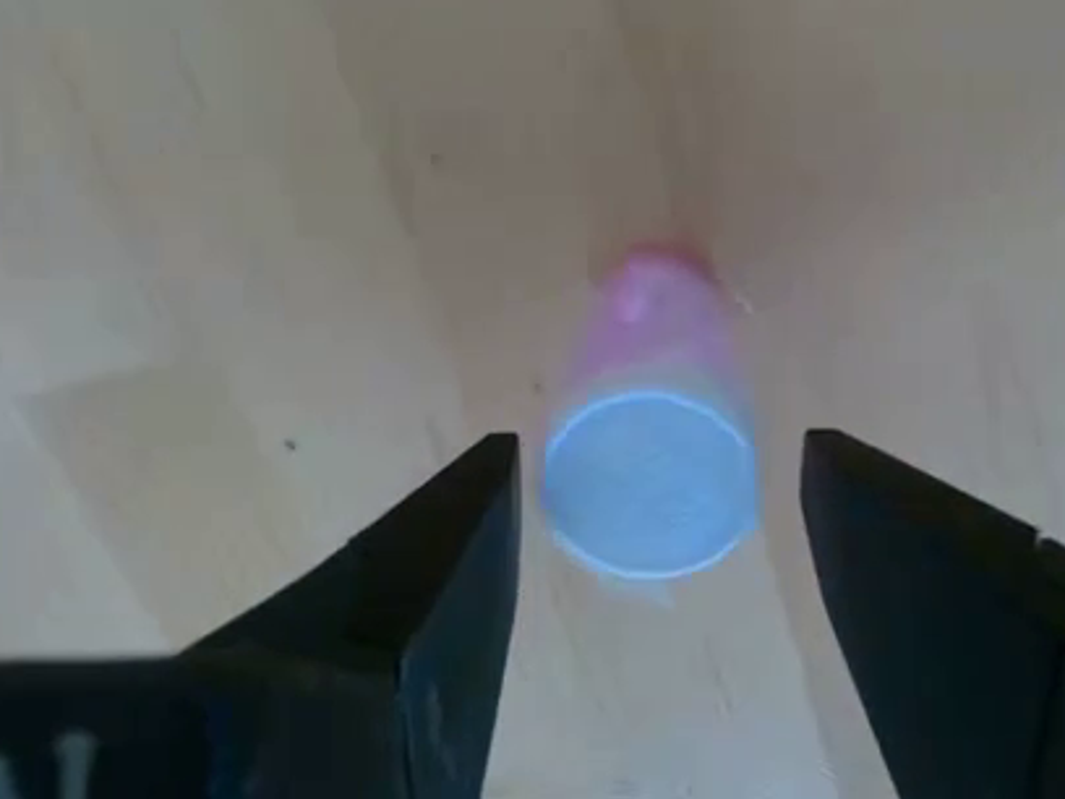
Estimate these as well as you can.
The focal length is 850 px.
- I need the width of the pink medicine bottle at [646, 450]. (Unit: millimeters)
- I'd say 24 millimeters.
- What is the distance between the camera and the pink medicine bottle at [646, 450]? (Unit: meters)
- Maybe 0.104 meters.
